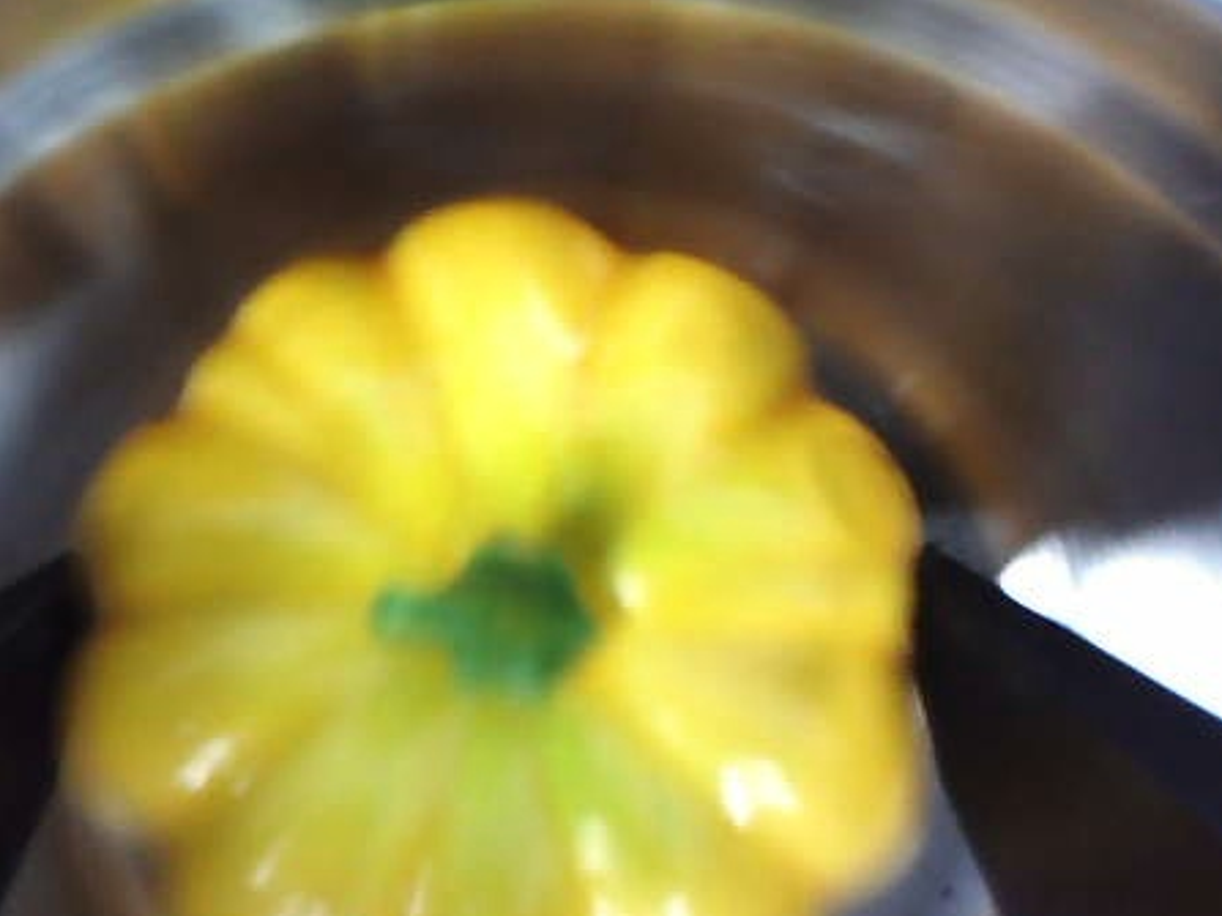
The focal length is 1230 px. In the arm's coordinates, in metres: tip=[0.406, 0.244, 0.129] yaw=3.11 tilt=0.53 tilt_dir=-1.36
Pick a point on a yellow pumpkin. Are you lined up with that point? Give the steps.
Yellow pumpkin: at (504, 589)
Going straight down, the gripper lands at: (507, 592)
Error right in the picture ≈ 0.003 m
Error up in the picture ≈ 0.003 m
Picture right, in the arm's axes = (cos(yaw), sin(yaw)) = (cos(3.11), sin(3.11)) = (-1.000, 0.032)
Picture up, in the arm's axes = (-sin(yaw), cos(yaw)) = (-0.032, -1.000)
Move = error right × picture right + error up × picture up = 0.003 × (-1.000, 0.032) + 0.003 × (-0.032, -1.000) = (-0.003, -0.003) m
Goal = tip + move = (0.406, 0.244) + (-0.003, -0.003) = (0.403, 0.241) m
Distance to move = √((-0.003)² + (-0.003)²) = 0.004 m
Lined up (within 0.02 m)? 0.004 < 0.02, so yes
